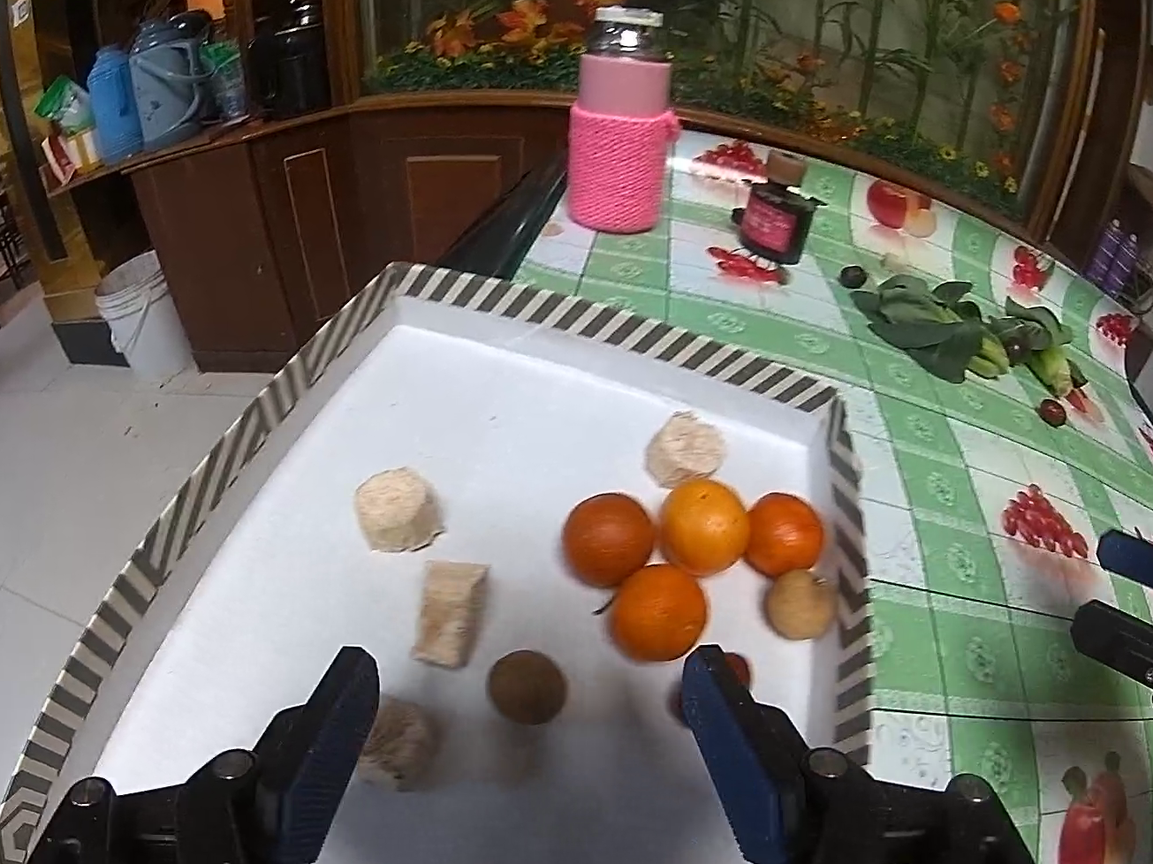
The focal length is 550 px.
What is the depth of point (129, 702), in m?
0.14
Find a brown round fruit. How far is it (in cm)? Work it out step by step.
Pixel: (527, 685)
Edge pixels: (500, 715), (554, 661)
Size in the image = √((554 − 500)² + (715 − 661)²) = 76 px
Actual size ≈ 2.2 cm
Depth = focal length × actual size ÷ size in the image = 550 × 2.2 ÷ 76 = 15.9 cm
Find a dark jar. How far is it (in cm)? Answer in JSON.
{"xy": [775, 220], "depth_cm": 35.4}
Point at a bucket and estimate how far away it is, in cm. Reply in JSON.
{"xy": [141, 313], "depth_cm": 125.8}
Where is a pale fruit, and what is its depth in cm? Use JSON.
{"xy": [800, 604], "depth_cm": 16.7}
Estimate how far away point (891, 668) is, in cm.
17.3
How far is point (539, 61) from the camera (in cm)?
88.8
